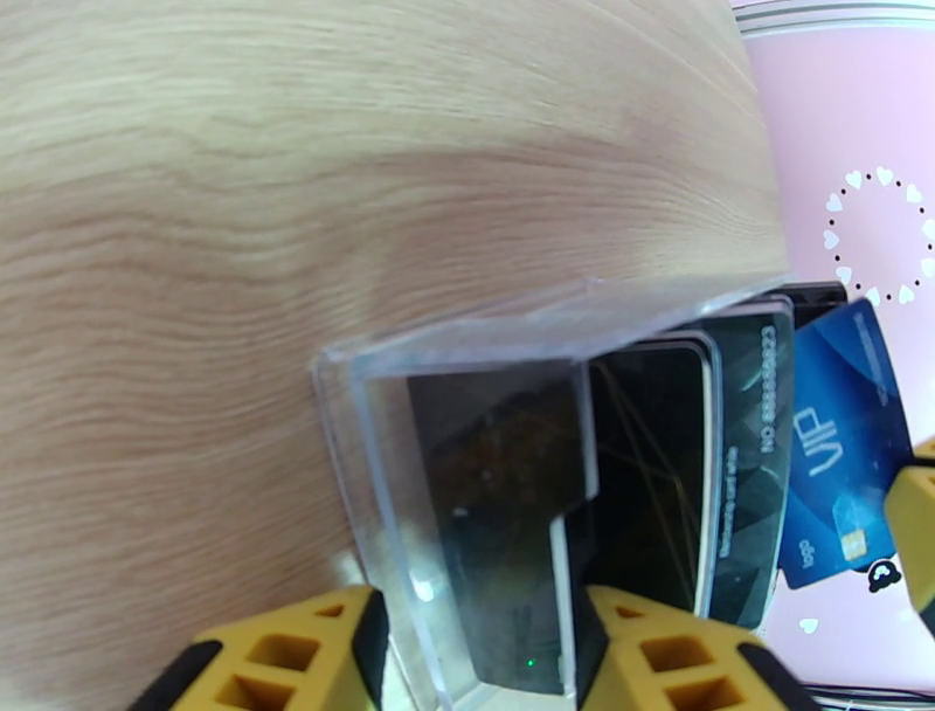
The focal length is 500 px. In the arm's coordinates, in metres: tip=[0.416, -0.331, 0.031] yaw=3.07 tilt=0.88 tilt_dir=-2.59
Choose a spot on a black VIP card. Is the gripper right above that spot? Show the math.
Black VIP card: at (754, 335)
Spot straight below the gripper: (429, 581)
Offset right in the picture ≈ 0.035 m
Offset up in the picture ≈ 0.055 m
Picture right, in the arm's axes = (cos(yaw), sin(yaw)) = (cos(3.07), sin(3.07)) = (-0.997, 0.072)
Picture up, in the arm's axes = (-sin(yaw), cos(yaw)) = (-0.072, -0.997)
Move = offset right · picture right + offset up · picture up = 0.035 · (-0.997, 0.072) + 0.055 · (-0.072, -0.997) = (-0.039, -0.052) m
Goal = tip + move = (0.416, -0.331) + (-0.039, -0.052) = (0.377, -0.383) m
Length of the move = √((-0.039)² + (-0.052)²) = 0.065 m
Lined up (within 0.02 m)? 0.065 ≥ 0.02, so no
